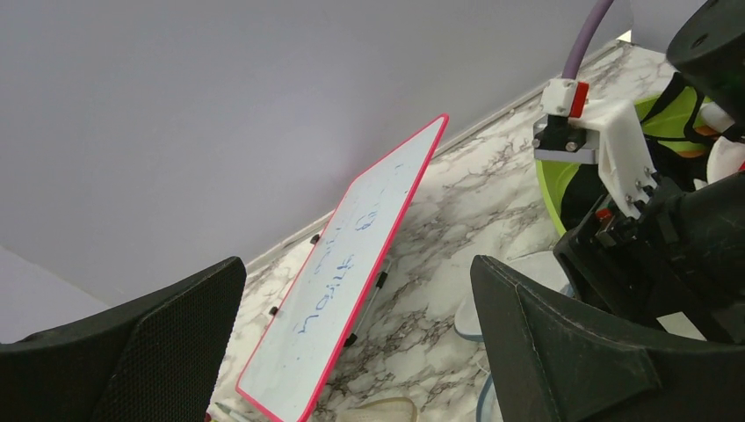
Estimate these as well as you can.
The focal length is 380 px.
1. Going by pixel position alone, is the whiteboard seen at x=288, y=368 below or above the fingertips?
below
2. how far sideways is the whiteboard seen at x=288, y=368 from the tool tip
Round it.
9 cm to the left
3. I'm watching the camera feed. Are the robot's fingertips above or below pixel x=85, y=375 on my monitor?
above
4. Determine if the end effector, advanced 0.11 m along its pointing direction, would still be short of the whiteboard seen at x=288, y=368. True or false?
false
